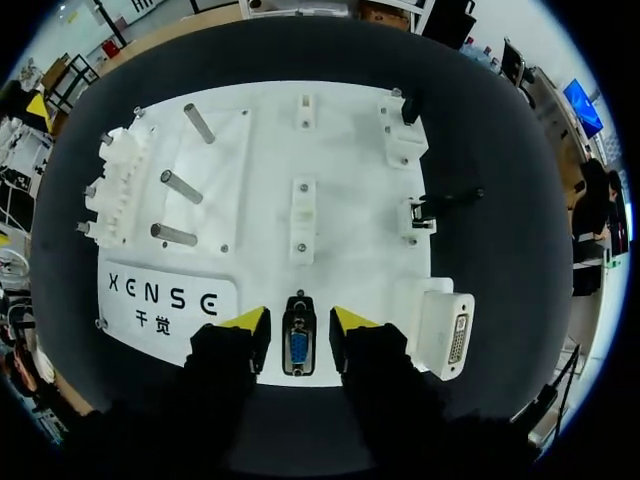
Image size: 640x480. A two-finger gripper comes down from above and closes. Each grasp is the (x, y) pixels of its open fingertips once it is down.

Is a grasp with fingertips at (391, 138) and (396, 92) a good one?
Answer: Yes

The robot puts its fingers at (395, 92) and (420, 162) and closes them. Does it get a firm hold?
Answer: Yes

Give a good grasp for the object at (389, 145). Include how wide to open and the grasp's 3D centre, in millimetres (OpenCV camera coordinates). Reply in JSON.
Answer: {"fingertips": [[369, 110], [446, 137]], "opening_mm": 68, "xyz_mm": [77, -83, 129]}

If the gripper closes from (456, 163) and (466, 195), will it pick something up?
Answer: No

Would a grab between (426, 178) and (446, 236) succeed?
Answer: Yes

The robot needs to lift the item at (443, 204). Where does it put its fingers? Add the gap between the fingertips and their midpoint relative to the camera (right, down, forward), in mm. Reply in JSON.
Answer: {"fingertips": [[431, 187], [442, 226]], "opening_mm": 30, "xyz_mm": [92, -19, 131]}

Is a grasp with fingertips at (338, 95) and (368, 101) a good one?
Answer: No

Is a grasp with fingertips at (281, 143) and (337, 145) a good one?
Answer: No

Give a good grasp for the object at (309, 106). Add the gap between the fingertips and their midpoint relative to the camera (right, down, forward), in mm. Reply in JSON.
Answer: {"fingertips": [[283, 115], [328, 116]], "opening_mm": 36, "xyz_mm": [-2, -95, 151]}

